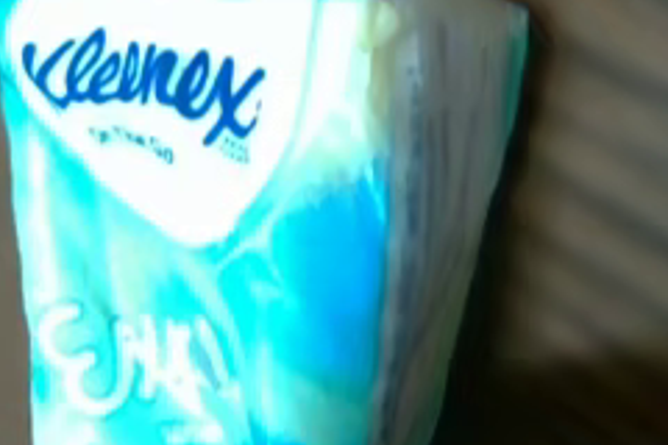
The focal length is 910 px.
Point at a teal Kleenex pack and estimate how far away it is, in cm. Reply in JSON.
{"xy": [260, 98], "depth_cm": 7.6}
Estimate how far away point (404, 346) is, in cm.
8.0
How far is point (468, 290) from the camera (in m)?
0.098
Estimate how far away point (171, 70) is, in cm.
8.1
